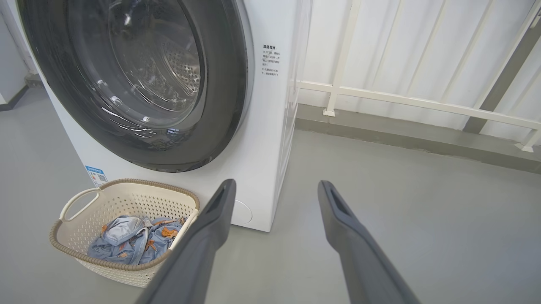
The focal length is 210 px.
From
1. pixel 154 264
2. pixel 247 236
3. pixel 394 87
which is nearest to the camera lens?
pixel 154 264

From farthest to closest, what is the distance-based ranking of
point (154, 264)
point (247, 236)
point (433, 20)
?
1. point (433, 20)
2. point (247, 236)
3. point (154, 264)

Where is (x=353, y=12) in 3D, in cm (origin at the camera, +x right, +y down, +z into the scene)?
(36.2, -59.5, 87.9)

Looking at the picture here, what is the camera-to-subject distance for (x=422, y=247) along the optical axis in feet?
1.928

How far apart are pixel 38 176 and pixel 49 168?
0.163 ft

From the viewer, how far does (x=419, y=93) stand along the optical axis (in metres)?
1.064

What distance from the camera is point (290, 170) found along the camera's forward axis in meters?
0.856

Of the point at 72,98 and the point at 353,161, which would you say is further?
the point at 353,161

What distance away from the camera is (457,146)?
1.031m

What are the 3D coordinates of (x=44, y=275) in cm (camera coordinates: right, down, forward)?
(-53.5, 29.6, 45.8)

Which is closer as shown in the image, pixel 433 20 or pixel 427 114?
pixel 433 20

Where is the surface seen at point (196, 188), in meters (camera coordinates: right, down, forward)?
(-0.189, 0.097, 0.538)

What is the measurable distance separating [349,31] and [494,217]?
3.003 ft

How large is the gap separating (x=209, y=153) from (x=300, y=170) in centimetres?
52.4

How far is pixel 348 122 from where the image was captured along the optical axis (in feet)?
3.738

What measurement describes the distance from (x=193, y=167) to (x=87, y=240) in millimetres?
344

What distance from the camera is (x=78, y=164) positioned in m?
0.799

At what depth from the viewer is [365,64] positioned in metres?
1.058

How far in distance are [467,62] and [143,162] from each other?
1.395 m

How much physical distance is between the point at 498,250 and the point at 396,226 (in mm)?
303

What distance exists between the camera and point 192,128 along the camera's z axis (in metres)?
0.403

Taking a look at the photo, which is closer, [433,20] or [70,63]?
[70,63]

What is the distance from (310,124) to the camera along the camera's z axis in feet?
3.650
